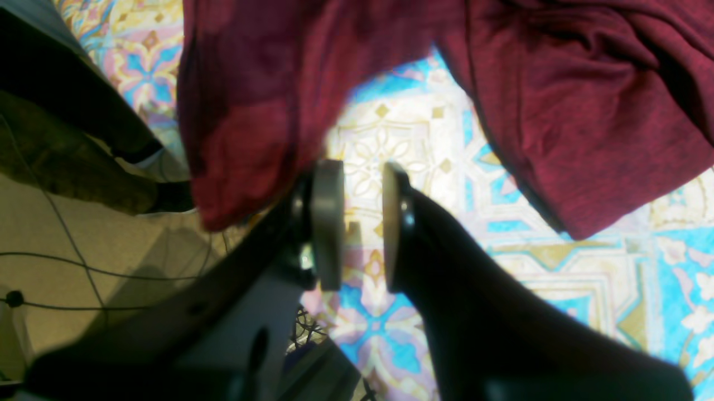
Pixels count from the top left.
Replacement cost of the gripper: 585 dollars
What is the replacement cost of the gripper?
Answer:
585 dollars
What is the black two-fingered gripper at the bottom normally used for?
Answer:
It is normally used for grasping and holding objects.
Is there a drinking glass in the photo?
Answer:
No, there is no drinking glass in view.
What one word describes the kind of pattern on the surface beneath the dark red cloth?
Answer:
Floral
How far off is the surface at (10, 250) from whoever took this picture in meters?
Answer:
1.186 m
